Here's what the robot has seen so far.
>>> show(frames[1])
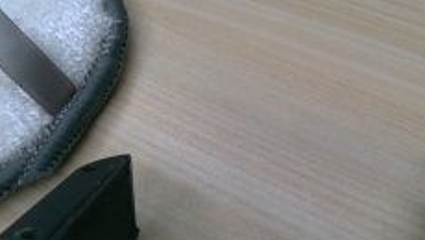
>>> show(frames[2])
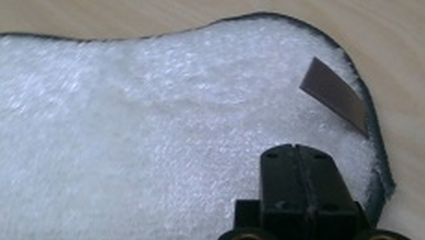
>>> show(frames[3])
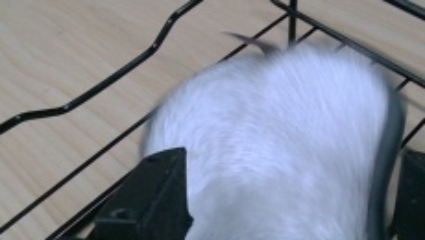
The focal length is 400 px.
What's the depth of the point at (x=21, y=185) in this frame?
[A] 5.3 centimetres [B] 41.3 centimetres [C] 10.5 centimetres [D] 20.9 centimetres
D
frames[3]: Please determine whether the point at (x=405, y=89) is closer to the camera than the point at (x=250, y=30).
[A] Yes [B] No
A
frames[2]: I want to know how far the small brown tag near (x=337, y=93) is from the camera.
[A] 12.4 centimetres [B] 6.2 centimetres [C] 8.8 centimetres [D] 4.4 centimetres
A
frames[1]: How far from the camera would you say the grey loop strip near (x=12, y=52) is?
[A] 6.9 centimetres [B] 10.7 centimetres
B
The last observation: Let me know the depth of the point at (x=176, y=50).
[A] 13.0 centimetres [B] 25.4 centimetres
B
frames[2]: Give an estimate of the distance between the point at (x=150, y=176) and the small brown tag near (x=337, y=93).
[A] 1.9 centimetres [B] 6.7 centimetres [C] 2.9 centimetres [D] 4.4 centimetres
B
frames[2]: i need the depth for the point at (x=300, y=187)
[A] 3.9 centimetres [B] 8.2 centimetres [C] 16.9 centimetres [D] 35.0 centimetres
B
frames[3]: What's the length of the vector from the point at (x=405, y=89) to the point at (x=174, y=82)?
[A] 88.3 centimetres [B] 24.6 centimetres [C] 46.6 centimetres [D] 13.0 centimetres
D
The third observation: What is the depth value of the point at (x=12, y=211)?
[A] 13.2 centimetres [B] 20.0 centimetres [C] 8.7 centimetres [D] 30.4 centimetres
B
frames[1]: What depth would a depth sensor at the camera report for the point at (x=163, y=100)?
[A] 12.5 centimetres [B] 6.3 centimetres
A
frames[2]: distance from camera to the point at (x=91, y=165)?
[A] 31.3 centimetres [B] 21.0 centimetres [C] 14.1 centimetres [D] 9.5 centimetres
C
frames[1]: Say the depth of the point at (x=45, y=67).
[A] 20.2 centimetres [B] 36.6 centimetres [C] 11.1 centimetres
C
